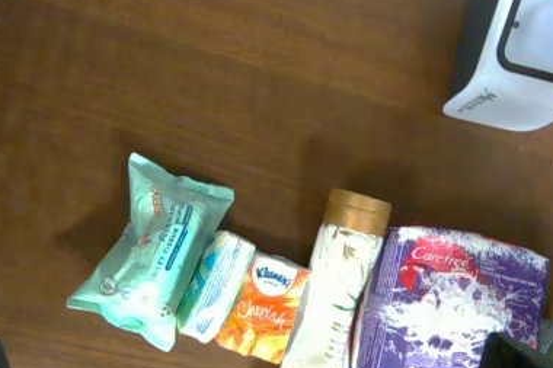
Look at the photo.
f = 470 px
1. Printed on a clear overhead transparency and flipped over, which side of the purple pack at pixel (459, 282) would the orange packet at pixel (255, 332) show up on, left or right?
right
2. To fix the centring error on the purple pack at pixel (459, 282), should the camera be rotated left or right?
right
